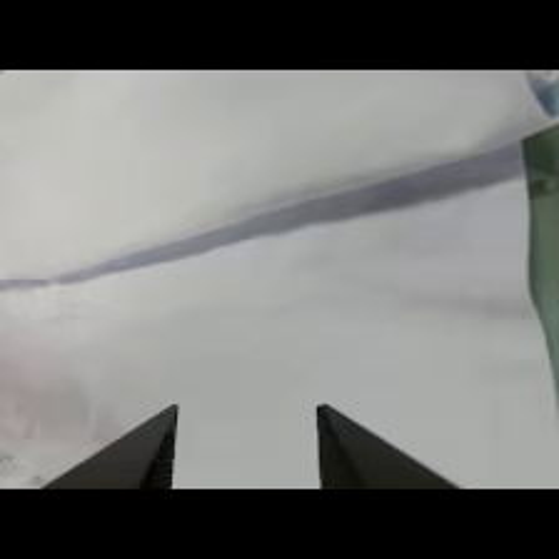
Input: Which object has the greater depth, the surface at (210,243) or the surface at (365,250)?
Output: the surface at (210,243)
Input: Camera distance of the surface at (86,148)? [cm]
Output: 37.1 cm
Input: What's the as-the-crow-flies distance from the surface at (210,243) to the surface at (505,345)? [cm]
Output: 15.7 cm
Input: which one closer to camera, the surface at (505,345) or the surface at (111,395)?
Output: the surface at (505,345)
